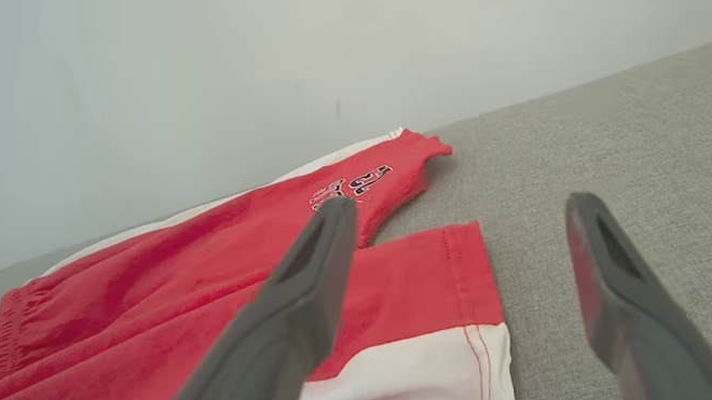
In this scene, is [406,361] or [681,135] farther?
[681,135]

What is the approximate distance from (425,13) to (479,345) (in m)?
0.448

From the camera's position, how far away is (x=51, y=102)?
0.688 m

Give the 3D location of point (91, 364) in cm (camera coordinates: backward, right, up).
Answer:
(-27.5, -12.0, -7.6)

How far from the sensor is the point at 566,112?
38.5 centimetres

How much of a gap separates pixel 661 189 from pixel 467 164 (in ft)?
0.465

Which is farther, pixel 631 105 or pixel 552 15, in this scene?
pixel 552 15

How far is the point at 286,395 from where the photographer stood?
81 mm

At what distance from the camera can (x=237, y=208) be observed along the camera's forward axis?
422 millimetres

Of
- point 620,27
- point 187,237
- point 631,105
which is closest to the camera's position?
point 631,105

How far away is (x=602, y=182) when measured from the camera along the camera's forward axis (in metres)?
0.281

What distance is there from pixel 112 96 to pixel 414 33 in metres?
0.353

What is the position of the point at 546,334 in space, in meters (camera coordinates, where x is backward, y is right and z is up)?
(-0.214, 0.080, -0.058)

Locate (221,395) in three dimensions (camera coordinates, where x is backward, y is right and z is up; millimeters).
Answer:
(-73, -17, -25)

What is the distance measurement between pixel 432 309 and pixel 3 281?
46.4cm

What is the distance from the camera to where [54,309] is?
0.347 m

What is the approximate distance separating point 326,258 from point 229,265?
25.7cm

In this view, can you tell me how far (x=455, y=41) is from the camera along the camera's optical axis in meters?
0.575

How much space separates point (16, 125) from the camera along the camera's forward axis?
2.329 feet

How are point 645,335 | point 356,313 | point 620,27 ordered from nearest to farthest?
point 645,335 < point 356,313 < point 620,27

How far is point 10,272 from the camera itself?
22.38 inches

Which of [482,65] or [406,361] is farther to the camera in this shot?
[482,65]

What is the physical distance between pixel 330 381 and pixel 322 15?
454mm
